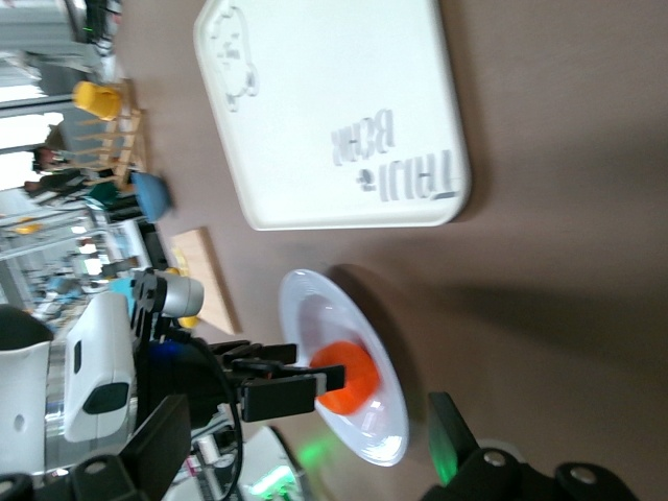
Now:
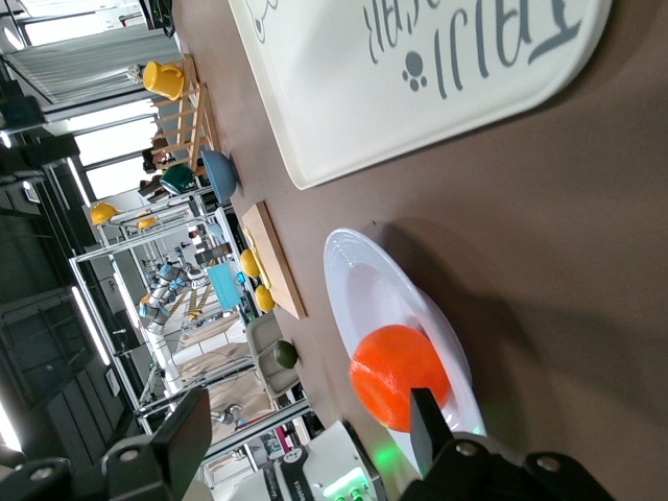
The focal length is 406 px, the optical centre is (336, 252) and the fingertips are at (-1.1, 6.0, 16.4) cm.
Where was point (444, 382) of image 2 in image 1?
[377, 382]
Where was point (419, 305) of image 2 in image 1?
[364, 327]
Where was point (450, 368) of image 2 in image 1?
[383, 372]
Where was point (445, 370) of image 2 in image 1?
[379, 373]
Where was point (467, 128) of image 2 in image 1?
[398, 224]
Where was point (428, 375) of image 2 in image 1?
[365, 377]
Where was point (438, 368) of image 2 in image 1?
[374, 372]
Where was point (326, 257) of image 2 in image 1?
[282, 288]
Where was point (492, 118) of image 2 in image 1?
[414, 224]
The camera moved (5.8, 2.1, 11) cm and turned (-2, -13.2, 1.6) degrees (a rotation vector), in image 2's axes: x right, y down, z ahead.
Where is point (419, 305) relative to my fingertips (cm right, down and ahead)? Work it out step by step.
In image 1: (364, 327)
Lens distortion: small
Without the rotation = (364, 327) rotated by (2, 13.2, -1.6) degrees = (463, 313)
Disparity in x = 463 - 419 = 44 px
Pixels from centre = 463 - 336 = 127 px
Depth = (focal length * move right - pixels from centre * move ahead) / disparity = (406 * 5.8 - 127 * 11) / 44 = (2354.8 - 1397) / 44 = 957.8 / 44 = 21.8 cm
Right of the camera = (x - centre x) * depth / focal length = (419 - 336) * 21.8 / 406 = 4.5 cm
Down from the camera = (y - centre y) * depth / focal length = (305 - 252) * 21.8 / 406 = 2.8 cm
Offset = (right, down, depth) - fingertips = (4.5, 2.8, 21.8) - (-1.1, 6.0, 16.4) = (5.6, -3.2, 5.4) cm
Between the fingers? no
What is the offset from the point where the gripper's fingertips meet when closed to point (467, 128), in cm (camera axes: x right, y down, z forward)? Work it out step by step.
In image 1: (398, 224)
Lens distortion: small
Without the rotation = (398, 224) rotated by (2, 13.2, -1.6) degrees = (498, 204)
Disparity in y = 204 - 128 = 76 px
Pixels from centre = 204 - 252 = -48 px
Depth = (focal length * move down - pixels from centre * move ahead) / disparity = (406 * 2.1 - (-48) * 11) / 76 = (852.6 - (-528)) / 76 = 1380.6 / 76 = 18.2 cm
Right of the camera = (x - centre x) * depth / focal length = (467 - 336) * 18.2 / 406 = 5.9 cm
Down from the camera = (y - centre y) * depth / focal length = (128 - 252) * 18.2 / 406 = -5.6 cm
Offset = (right, down, depth) - fingertips = (5.9, -5.6, 18.2) - (-1.1, 6.0, 16.4) = (7.0, -11.6, 1.8) cm
Between the fingers? no
